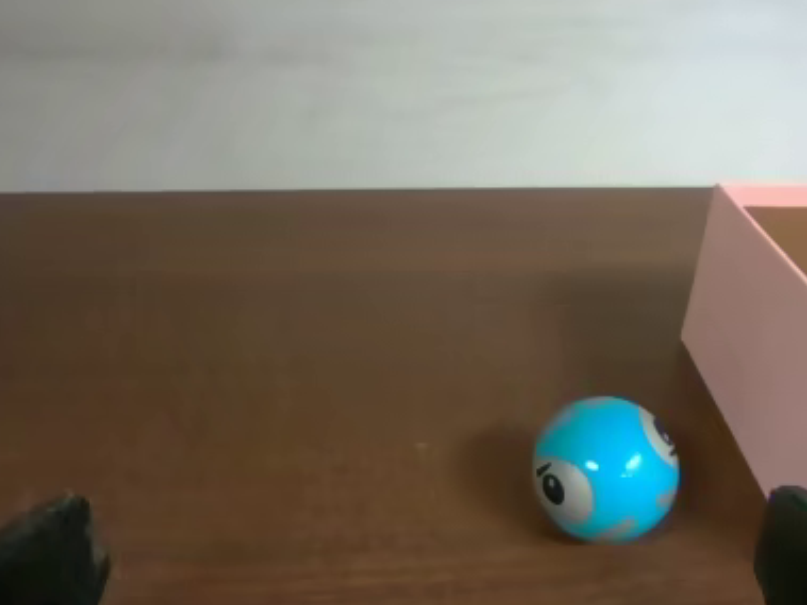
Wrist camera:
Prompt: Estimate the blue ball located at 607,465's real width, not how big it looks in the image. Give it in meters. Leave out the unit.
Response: 0.056

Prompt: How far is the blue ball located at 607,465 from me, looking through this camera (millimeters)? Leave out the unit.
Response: 265

